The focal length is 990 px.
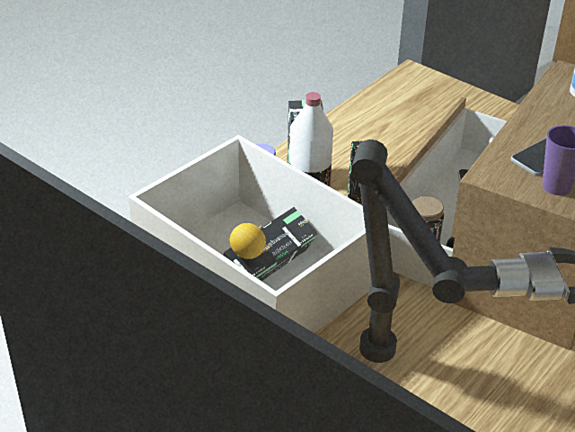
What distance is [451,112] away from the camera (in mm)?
2247

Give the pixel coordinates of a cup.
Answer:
(560, 160)

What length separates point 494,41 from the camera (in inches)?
133.18

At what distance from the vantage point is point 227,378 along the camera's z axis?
143.5 centimetres

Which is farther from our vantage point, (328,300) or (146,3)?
(146,3)

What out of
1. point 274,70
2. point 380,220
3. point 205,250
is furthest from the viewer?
point 274,70

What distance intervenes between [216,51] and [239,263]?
2.240m

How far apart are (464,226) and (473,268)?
0.258 meters

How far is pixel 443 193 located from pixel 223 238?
0.509m

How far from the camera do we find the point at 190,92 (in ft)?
12.417

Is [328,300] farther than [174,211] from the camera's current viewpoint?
No

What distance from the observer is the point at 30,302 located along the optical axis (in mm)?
1766

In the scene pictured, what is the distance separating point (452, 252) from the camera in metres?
1.914

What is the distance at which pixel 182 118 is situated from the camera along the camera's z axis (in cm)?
364.5

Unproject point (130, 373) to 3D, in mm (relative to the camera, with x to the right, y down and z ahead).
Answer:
(-258, 260, 1639)

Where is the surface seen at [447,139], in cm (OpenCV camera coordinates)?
(36.3, -17.2, 225.2)

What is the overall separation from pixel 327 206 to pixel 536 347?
0.487 m

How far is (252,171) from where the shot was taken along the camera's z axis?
6.951ft
